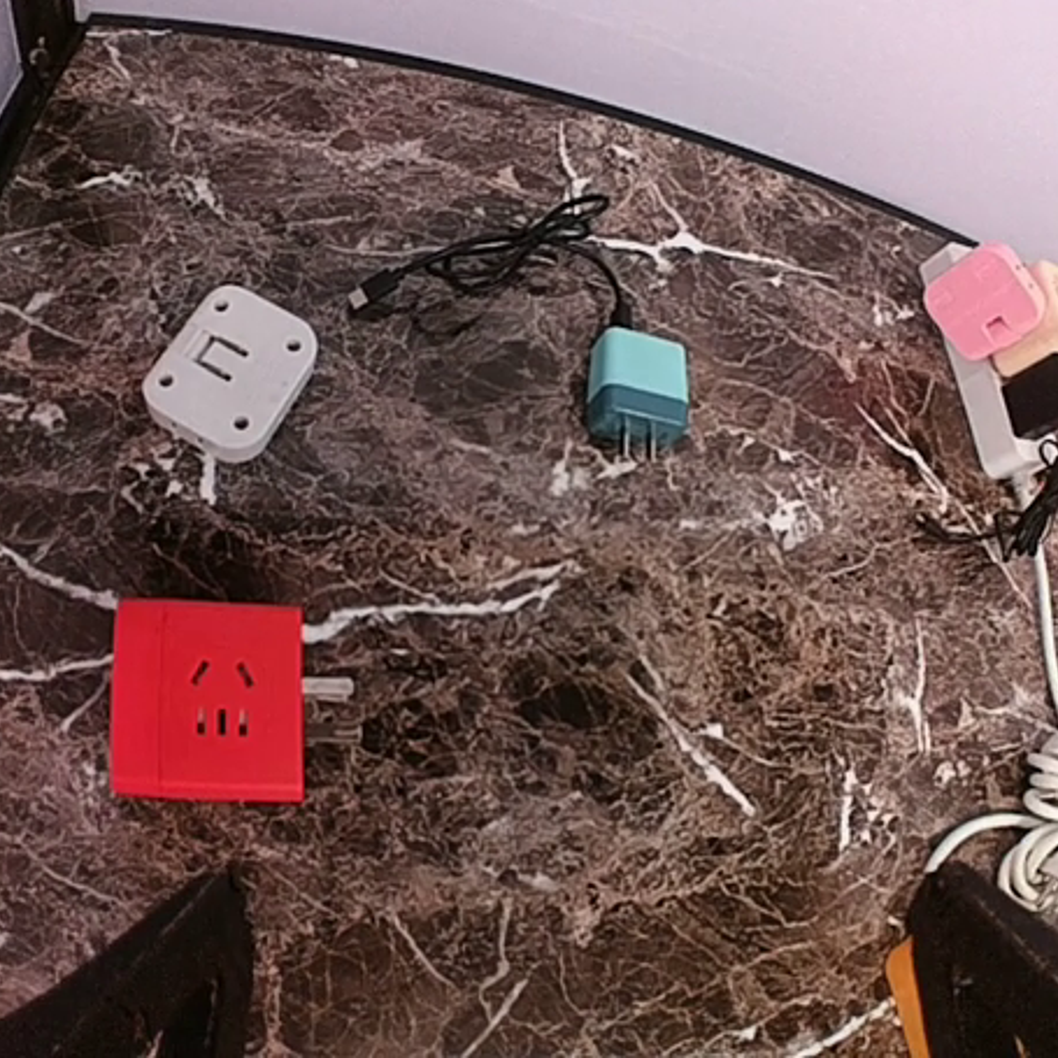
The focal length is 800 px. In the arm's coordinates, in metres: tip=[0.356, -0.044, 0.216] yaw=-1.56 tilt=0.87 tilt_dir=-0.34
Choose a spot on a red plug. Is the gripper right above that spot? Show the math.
Red plug: pixel (208, 675)
Where the gripper would land: (375, 848)
Gap right in the picture ≈ -0.060 m
Gap up in the picture ≈ 0.050 m
Picture right, in the arm's axes = (cos(yaw), sin(yaw)) = (cos(-1.56), sin(-1.56)) = (0.011, -1.000)
Picture up, in the arm's axes = (-sin(yaw), cos(yaw)) = (1.000, 0.011)
Move = gap right × picture right + gap up × picture up = -0.060 × (0.011, -1.000) + 0.050 × (1.000, 0.011) = (0.049, 0.061) m
New position = tip + move = (0.356, -0.044) + (0.049, 0.061) = (0.405, 0.017) m
Distance to move = √(0.049² + 0.061²) = 0.078 m
Lined up (within 0.02 m)? 0.078 ≥ 0.02, so no
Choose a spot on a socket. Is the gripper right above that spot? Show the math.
Socket: pixel (233, 370)
Where the gripper would land: (375, 848)
Gap right in the picture ≈ -0.072 m
Gap up in the picture ≈ 0.174 m
Picture right, in the arm's axes = (cos(yaw), sin(yaw)) = (cos(-1.56), sin(-1.56)) = (0.011, -1.000)
Picture up, in the arm's axes = (-sin(yaw), cos(yaw)) = (1.000, 0.011)
Move = gap right × picture right + gap up × picture up = -0.072 × (0.011, -1.000) + 0.174 × (1.000, 0.011) = (0.173, 0.074) m
New position = tip + move = (0.356, -0.044) + (0.173, 0.074) = (0.529, 0.030) m
Distance to move = √(0.173² + 0.074²) = 0.188 m
Lined up (within 0.02 m)? 0.188 ≥ 0.02, so no
